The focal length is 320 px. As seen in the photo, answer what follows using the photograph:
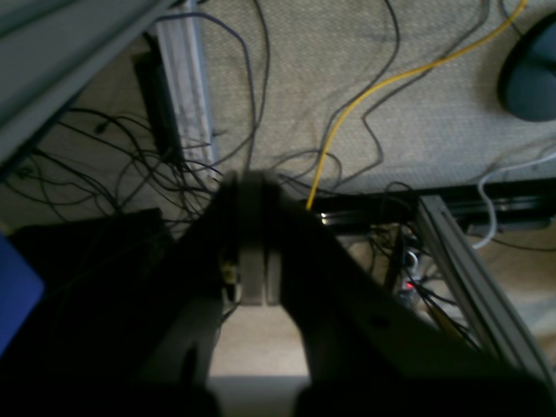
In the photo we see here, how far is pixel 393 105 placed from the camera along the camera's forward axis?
0.63 m

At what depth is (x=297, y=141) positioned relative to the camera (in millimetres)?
654

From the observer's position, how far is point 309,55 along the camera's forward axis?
0.54 metres

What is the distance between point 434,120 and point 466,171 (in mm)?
175

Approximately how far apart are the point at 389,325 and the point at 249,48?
21.49 inches

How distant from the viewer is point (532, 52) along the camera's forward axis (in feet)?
1.80

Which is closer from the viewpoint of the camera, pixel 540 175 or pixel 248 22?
pixel 248 22

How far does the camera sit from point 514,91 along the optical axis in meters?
0.59

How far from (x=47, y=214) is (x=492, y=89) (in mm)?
949

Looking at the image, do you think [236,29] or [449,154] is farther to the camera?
[449,154]

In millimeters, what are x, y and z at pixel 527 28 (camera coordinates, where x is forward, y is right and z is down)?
(547, 414, -300)

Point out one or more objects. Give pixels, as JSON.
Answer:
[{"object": "aluminium frame rail", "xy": [472, 284]}, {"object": "yellow cable", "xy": [380, 86]}]

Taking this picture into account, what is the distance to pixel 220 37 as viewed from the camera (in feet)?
1.65

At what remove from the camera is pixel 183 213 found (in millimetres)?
688

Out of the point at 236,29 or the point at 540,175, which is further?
the point at 540,175

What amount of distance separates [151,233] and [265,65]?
392mm

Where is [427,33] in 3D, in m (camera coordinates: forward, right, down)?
(0.537, 0.245, -0.288)

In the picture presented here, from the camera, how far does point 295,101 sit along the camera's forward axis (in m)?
0.59
